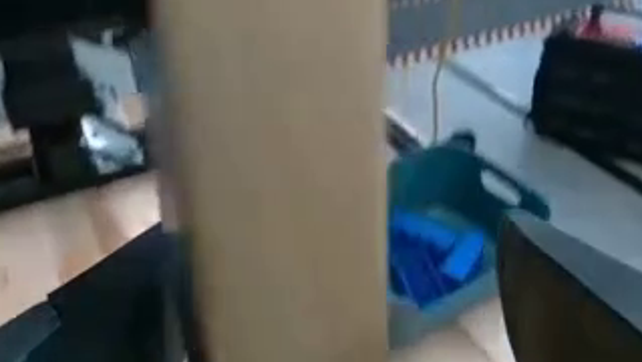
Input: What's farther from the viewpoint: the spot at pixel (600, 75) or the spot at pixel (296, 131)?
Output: The spot at pixel (600, 75)
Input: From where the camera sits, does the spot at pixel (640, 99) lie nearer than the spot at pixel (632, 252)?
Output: No
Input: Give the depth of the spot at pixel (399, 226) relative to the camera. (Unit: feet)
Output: 2.1ft
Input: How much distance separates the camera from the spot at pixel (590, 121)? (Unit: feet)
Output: 7.9ft
